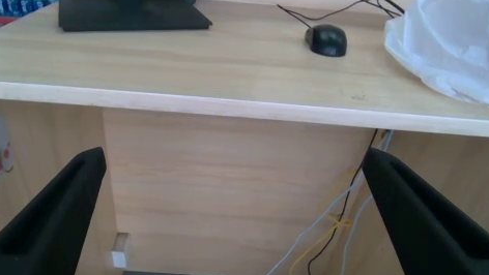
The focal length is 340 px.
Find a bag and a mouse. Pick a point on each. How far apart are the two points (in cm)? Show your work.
Bag: pixel (471, 41), depth ≈ 34.7 cm
Mouse: pixel (327, 41), depth ≈ 45.7 cm
Gap in the image plane ≈ 12.1 cm
Depth gap = 45.7 − 34.7 = 11.0 cm
Straight-line distance = √(gap in the image plane² + depth gap²) = √(12.1² + 11.0²) = 16.4 cm
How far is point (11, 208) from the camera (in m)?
0.541
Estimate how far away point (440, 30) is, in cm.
38.0
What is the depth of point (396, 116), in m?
0.323
